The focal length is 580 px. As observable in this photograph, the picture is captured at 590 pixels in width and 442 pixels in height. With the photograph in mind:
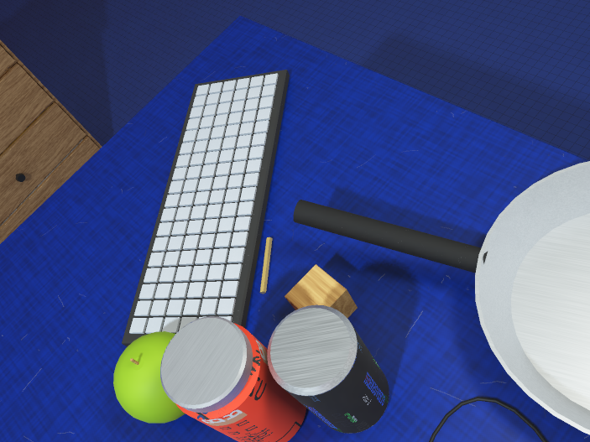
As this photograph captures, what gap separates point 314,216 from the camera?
0.52 metres

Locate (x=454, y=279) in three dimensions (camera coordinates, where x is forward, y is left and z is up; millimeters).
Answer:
(521, -145, -53)

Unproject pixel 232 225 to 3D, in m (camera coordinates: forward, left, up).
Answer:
(0.619, 0.067, -0.005)

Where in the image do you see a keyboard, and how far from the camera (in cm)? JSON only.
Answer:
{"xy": [212, 207], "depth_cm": 64.1}

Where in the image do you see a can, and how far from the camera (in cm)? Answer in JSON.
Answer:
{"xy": [328, 368], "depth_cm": 38.7}

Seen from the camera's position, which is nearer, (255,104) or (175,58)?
(255,104)

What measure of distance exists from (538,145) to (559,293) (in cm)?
16.1

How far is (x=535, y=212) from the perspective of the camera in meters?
0.50

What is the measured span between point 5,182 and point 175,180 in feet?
4.48

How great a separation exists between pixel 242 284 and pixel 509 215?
0.851ft

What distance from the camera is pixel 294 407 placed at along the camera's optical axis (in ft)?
1.55

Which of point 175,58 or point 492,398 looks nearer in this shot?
point 492,398

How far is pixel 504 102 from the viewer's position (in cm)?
168.6

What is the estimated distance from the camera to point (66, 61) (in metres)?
2.58

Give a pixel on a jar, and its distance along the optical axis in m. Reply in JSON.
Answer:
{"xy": [229, 383], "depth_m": 0.392}

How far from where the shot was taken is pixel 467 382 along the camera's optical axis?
18.52 inches

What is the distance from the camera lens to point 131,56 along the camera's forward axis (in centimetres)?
243.6

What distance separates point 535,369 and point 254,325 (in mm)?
257

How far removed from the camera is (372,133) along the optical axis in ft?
2.11
